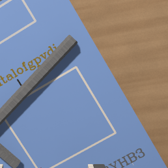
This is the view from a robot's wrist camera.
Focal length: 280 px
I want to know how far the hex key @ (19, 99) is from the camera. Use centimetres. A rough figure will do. About 16 centimetres.
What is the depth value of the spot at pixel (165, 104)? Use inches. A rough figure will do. About 8 inches.
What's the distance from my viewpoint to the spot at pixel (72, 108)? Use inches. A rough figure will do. About 7 inches.
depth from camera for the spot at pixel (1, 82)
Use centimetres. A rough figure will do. About 16 centimetres.
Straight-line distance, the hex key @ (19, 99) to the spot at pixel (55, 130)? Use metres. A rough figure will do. About 0.03 metres.
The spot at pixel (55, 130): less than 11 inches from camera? Yes.
